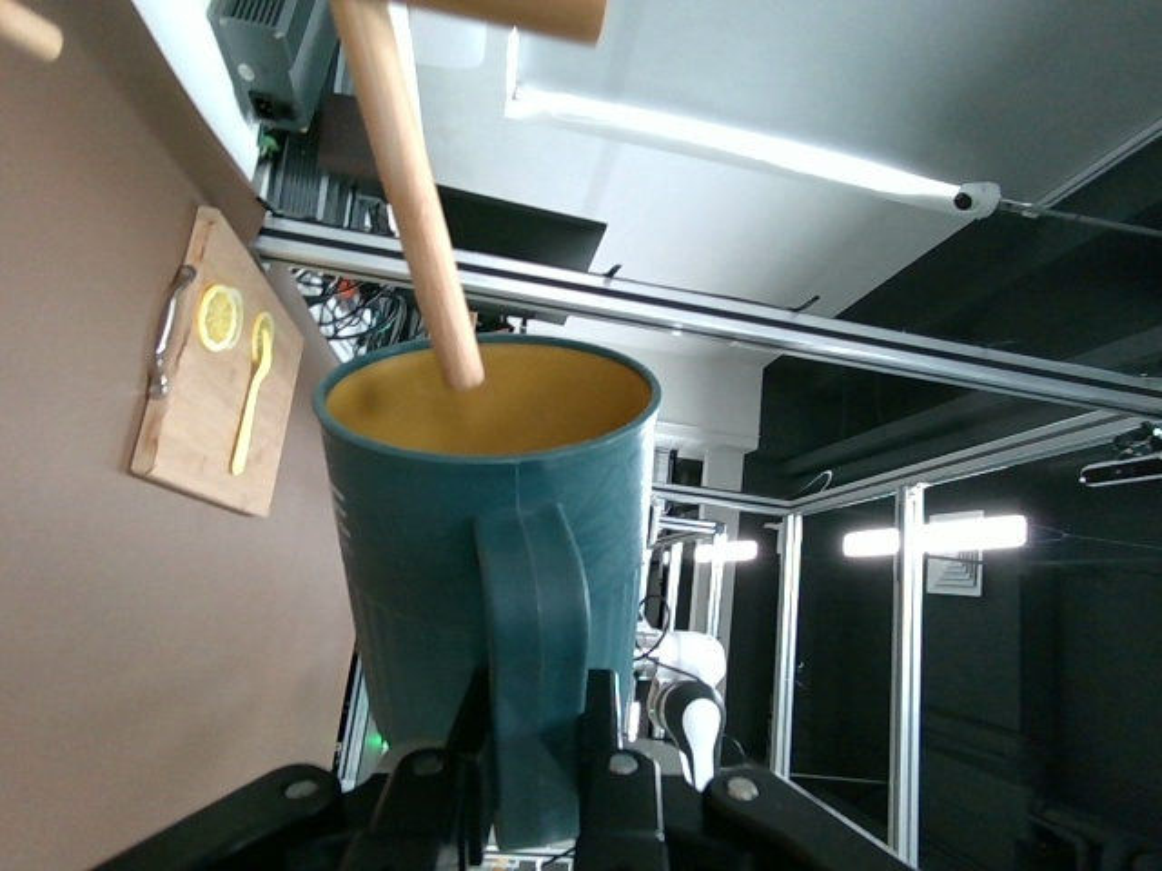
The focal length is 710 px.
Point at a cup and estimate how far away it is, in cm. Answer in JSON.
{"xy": [494, 499], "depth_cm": 13.1}
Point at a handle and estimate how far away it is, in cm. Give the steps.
Location: (527, 548)
Endpoints: (493, 679), (585, 673)
Span in the image = √((585 - 493)² + (679 - 673)²) = 92 px
Real span ≈ 1.7 cm
Depth = focal length × real span / span in the image = 710 × 1.7 / 92 = 13.1 cm
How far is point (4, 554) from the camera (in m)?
0.423
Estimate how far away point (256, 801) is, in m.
0.105
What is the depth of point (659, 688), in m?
1.130
